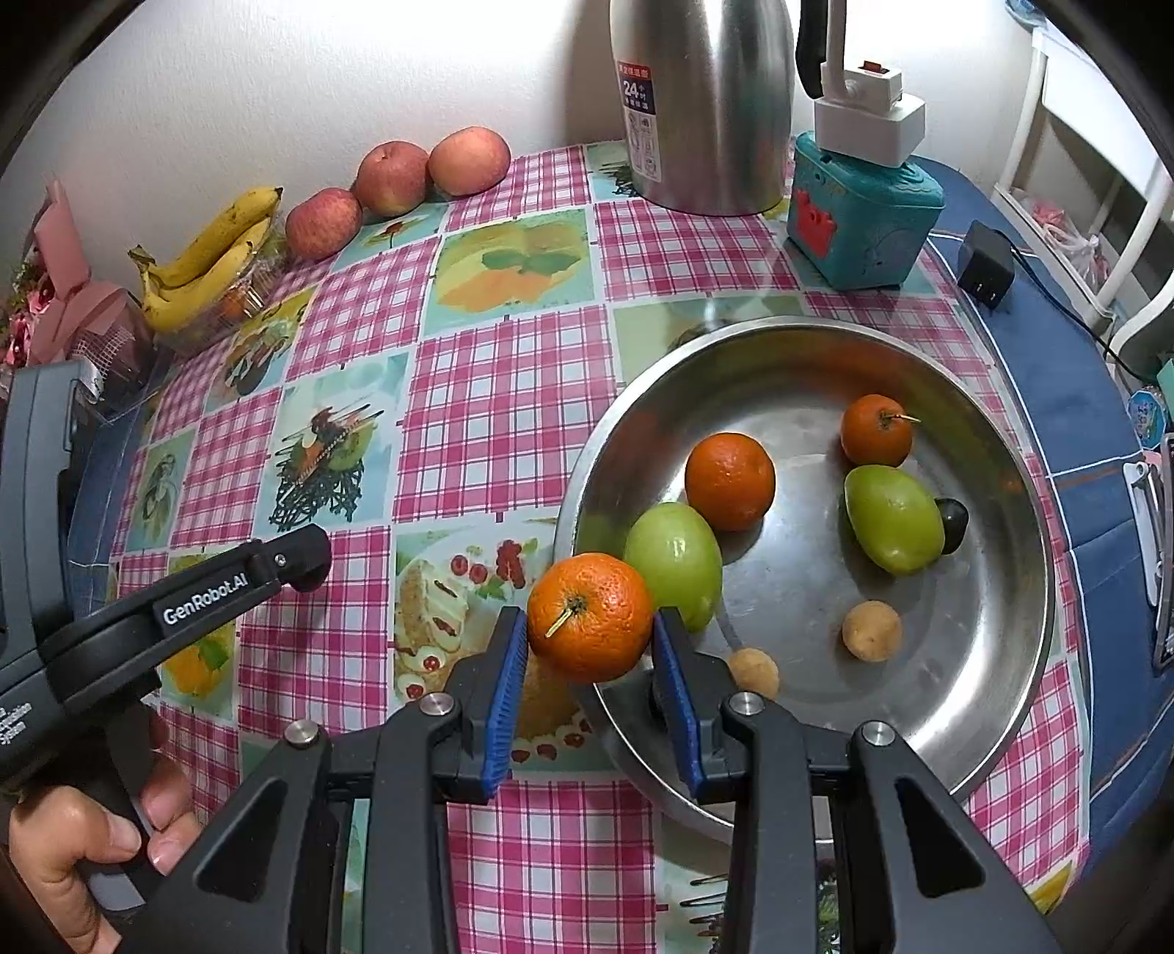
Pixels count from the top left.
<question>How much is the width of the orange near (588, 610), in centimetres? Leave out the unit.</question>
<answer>3.3</answer>
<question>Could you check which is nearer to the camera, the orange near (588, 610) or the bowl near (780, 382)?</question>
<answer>orange</answer>
